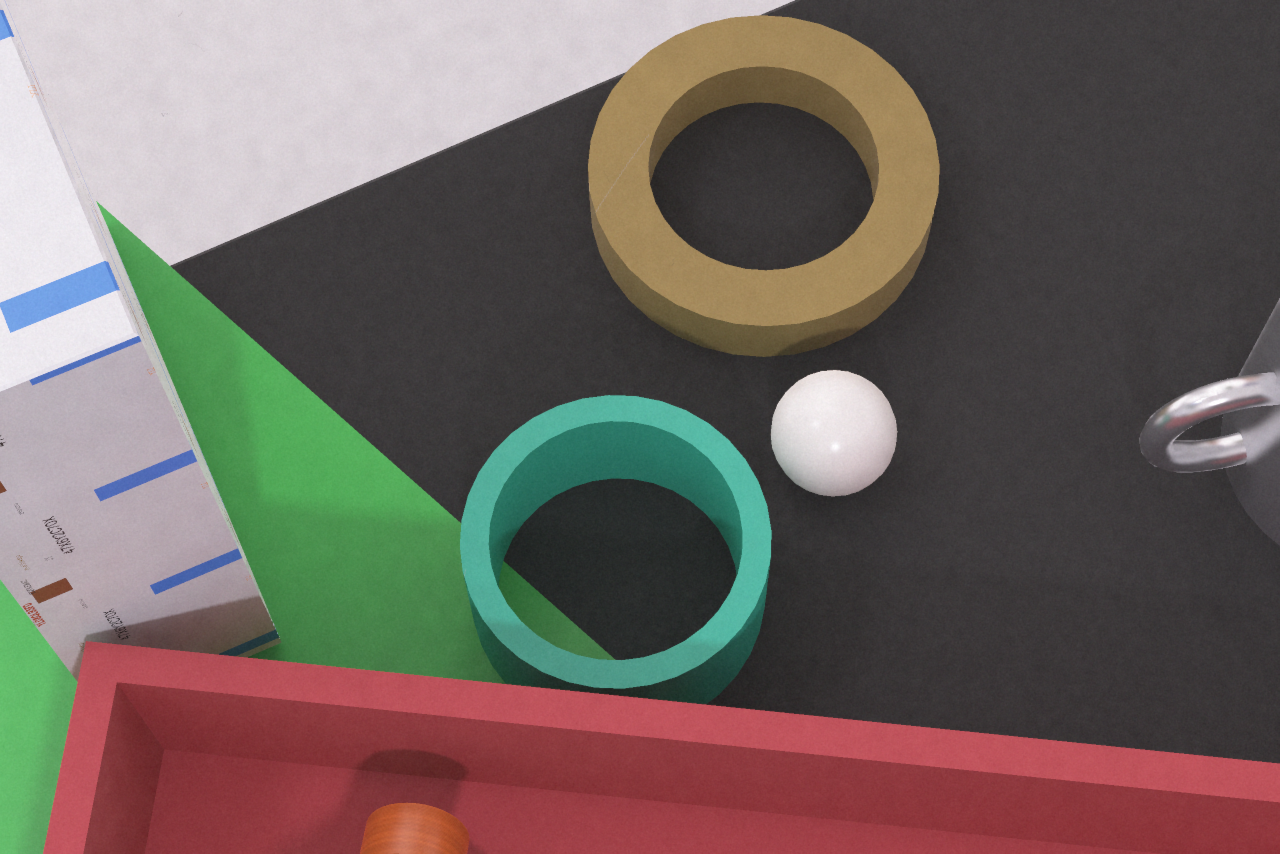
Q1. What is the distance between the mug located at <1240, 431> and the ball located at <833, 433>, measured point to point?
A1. 12.9cm

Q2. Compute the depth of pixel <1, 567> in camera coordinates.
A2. 64.3cm

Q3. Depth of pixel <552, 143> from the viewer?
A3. 84.9cm

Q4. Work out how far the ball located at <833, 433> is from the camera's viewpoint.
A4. 76.5cm

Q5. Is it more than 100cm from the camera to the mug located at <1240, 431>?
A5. nope

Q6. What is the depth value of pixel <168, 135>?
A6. 157.5cm

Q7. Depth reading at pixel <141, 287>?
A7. 82.8cm

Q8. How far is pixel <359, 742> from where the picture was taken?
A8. 73.1cm

